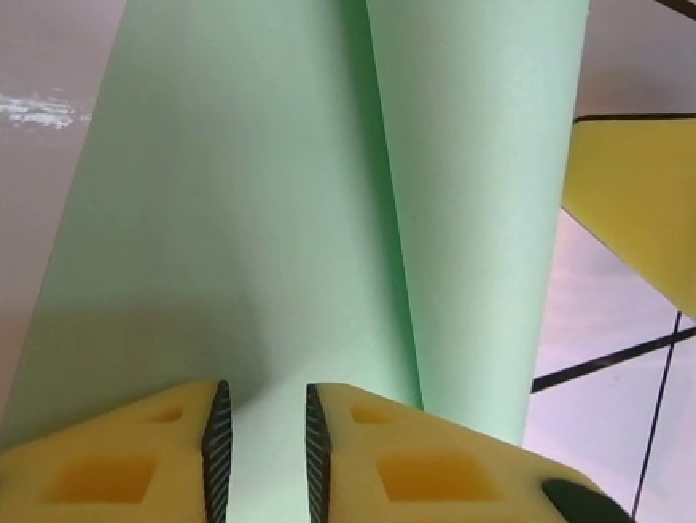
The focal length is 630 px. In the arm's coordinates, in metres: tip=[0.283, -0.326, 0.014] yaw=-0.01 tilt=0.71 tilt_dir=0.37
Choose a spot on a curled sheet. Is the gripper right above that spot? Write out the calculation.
Curled sheet: at (320, 165)
Where the gripper would land: (245, 393)
Offset right in the image ≈ 0.014 m
Offset up in the image ≈ 0.034 m
Image right, in the arm's axes = (cos(yaw), sin(yaw)) = (cos(-0.01), sin(-0.01)) = (1.000, -0.010)
Image up, in the arm's axes = (-sin(yaw), cos(yaw)) = (0.010, 1.000)
Move = offset right × image right + offset up × image up = 0.014 × (1.000, -0.010) + 0.034 × (0.010, 1.000) = (0.014, 0.034) m
Goal = tip + move = (0.283, -0.326) + (0.014, 0.034) = (0.297, -0.292) m
Distance to move = √(0.014² + 0.034²) = 0.037 m
Lined up (within 0.02 m)? 0.037 ≥ 0.02, so no
